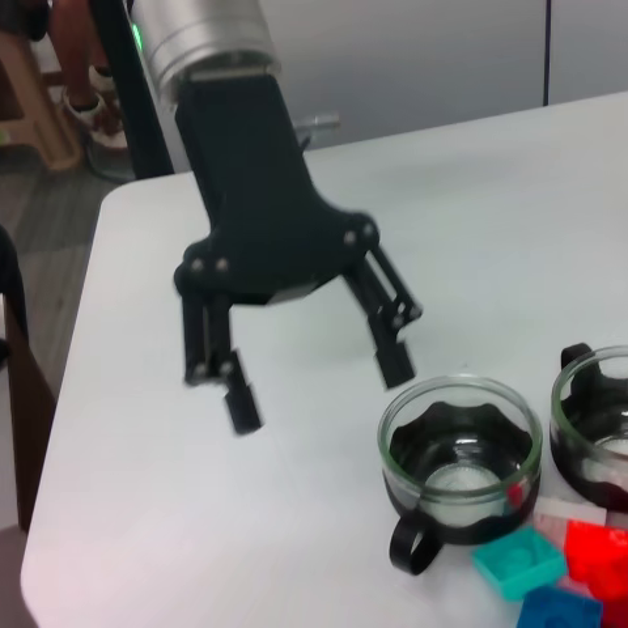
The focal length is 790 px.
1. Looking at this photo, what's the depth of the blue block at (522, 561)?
around 0.35 metres
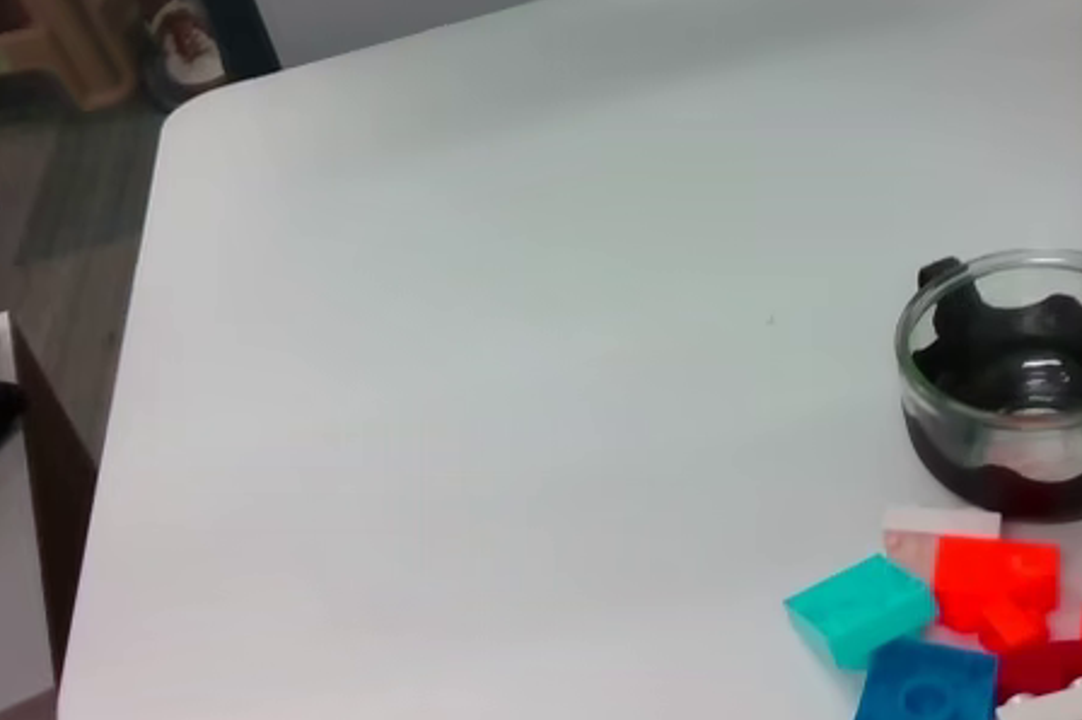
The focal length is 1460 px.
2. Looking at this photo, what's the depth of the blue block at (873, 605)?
around 0.39 metres
